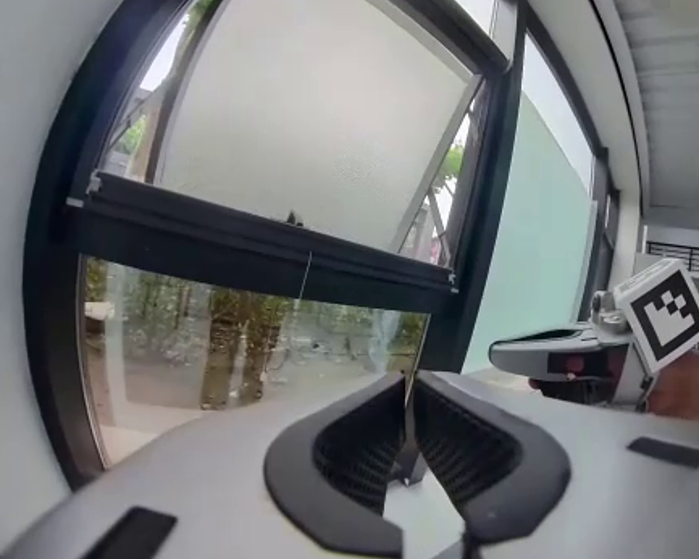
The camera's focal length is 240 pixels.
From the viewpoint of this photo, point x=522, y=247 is 929 mm away.
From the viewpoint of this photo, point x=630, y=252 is 1513 mm away.
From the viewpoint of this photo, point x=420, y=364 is 744 mm away.
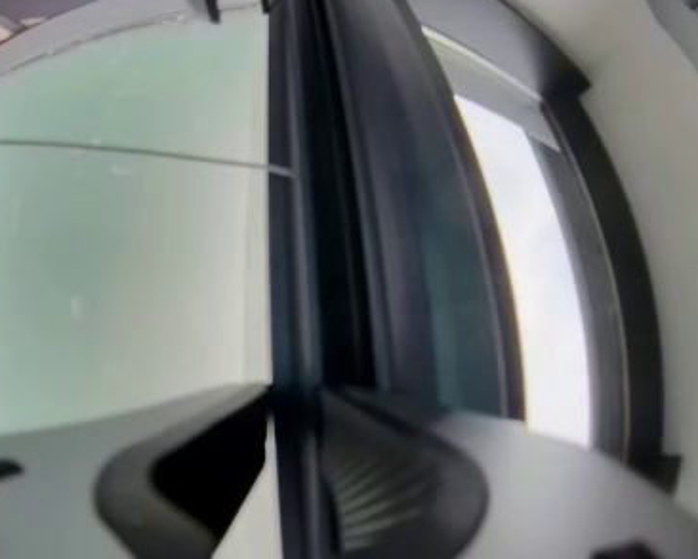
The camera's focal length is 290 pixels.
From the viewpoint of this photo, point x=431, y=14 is 388 mm away.
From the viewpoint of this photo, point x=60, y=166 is 205 mm away.
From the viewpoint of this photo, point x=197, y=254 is 214 mm away.
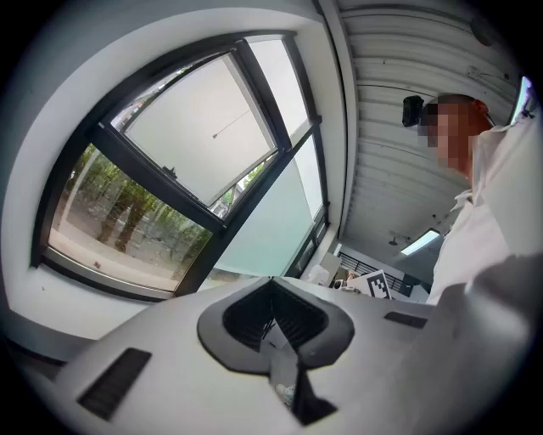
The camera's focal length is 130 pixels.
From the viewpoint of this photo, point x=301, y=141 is 1064 mm away.
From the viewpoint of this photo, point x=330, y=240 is 3031 mm away.
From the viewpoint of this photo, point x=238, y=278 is 1332 mm away.
